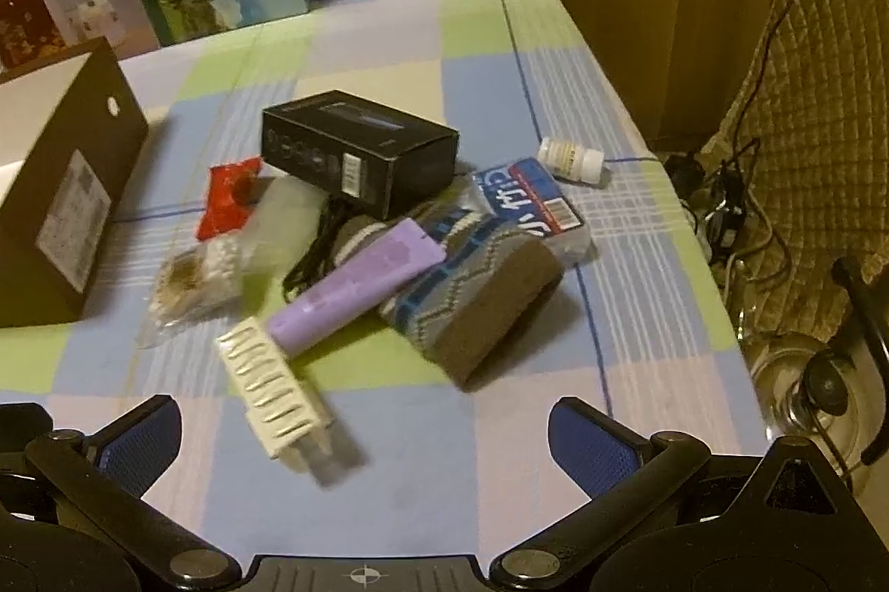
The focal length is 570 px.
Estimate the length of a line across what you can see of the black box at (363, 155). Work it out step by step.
Physical size: about 14.4 cm
Edge pixels: (263, 121), (448, 185)
Size in the image = sqrt((448 - 263)^2 + (185 - 121)^2) = 196 px
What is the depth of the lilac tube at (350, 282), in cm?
35.1
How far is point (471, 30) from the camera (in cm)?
56.4
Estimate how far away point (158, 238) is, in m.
0.45
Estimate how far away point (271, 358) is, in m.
0.29
